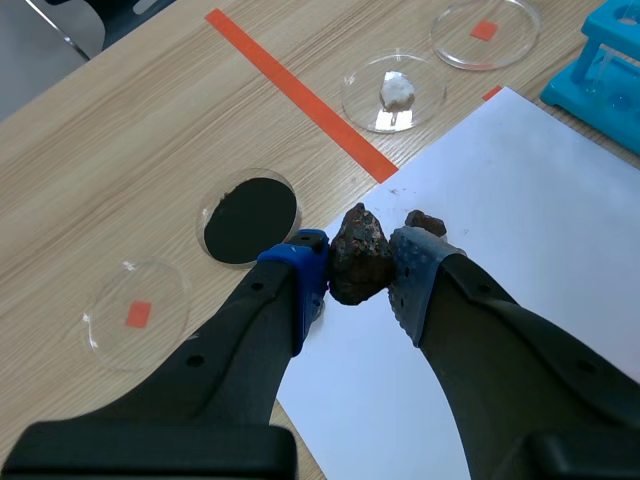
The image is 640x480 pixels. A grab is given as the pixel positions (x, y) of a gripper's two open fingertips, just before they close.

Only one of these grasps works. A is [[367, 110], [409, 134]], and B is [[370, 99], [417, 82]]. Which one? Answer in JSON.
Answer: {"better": "B", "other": "misses"}

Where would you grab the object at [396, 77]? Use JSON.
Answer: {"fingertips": [[368, 95], [425, 88]]}

